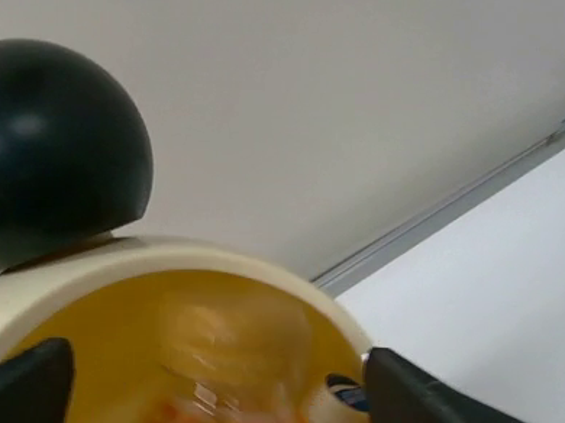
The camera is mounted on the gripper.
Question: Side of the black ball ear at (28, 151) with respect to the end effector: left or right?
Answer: left

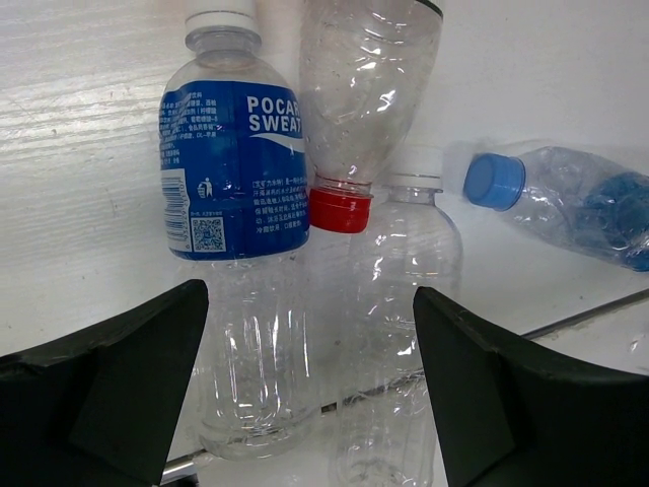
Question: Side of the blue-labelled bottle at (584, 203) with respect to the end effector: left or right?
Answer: right

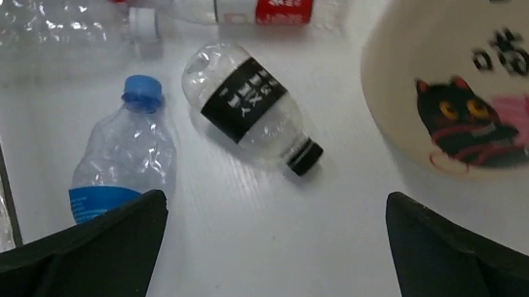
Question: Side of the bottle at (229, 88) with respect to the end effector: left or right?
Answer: left

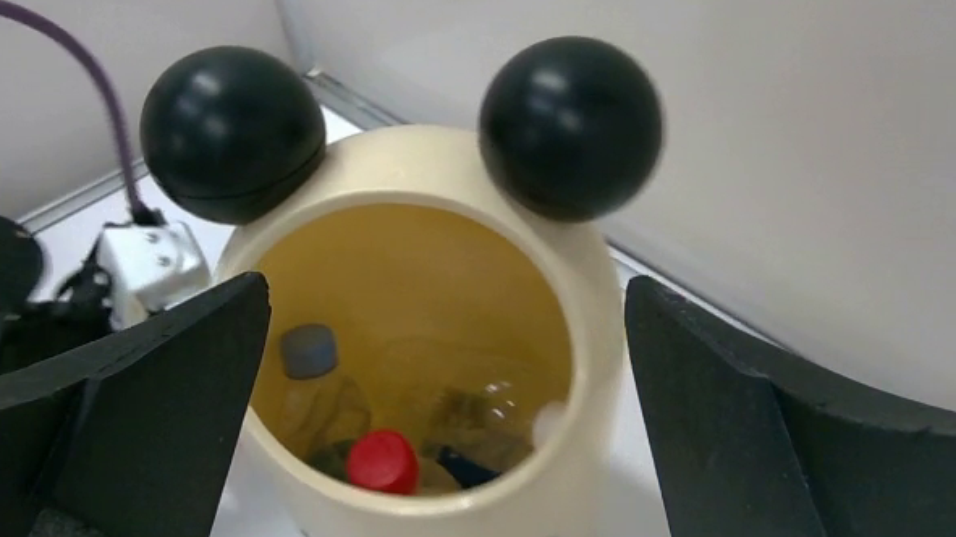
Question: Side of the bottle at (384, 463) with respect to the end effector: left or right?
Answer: left

